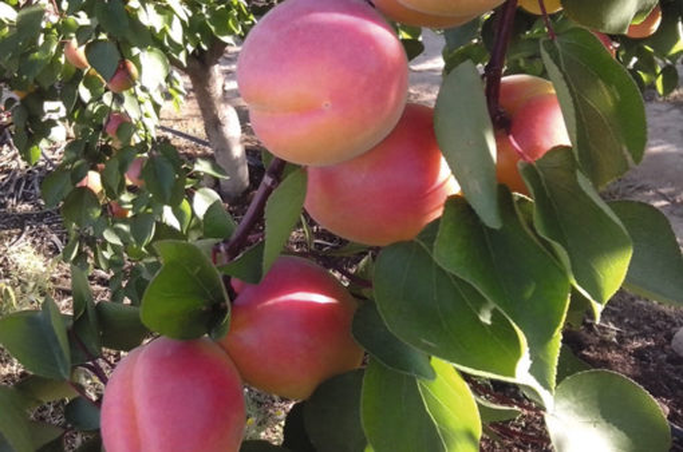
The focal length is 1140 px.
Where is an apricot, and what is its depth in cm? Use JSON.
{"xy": [385, 186], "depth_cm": 42.3}
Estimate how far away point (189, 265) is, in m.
0.453
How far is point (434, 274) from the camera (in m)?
0.417
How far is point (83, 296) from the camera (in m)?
0.508
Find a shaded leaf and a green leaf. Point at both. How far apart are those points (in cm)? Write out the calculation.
Shaded leaf: at (469, 139), depth ≈ 38.3 cm
Green leaf: at (509, 277), depth ≈ 39.1 cm
Difference in the image plane ≈ 4.9 cm
Depth difference = 39.1 − 38.3 = 0.8 cm
Straight-line distance = √(difference in the image plane² + depth difference²) = √(4.9² + 0.8²) = 5.0 cm
